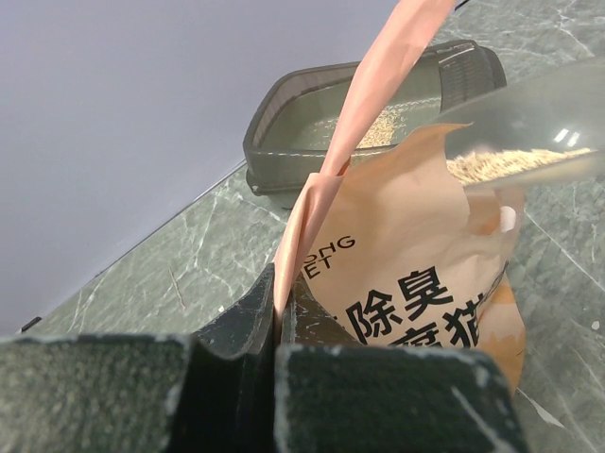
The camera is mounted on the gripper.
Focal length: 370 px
In this photo, does the surface at (82, 414) lie less than 20 millimetres from the point the shot was taken from? Answer yes or no. no
Does the surface at (328, 230) or the surface at (596, 247) sit farther from the camera? The surface at (596, 247) is the farther one.
Now find how far the surface at (596, 247) is from the surface at (552, 226). (Unit: millimeters) About 42 millimetres, straight-line.
I need to know which is nearer the camera, the surface at (500, 337) or the surface at (582, 36). The surface at (500, 337) is nearer the lens.
Checking: how far is the surface at (552, 226) from my camera right now? (Unit: millimeters) Roughly 374 millimetres from the viewpoint.
the depth at the surface at (69, 309)? (Unit: millimeters) 644 millimetres.
How far does the surface at (582, 36) sit from the surface at (328, 230)? (Unit: millimeters) I'd say 647 millimetres.
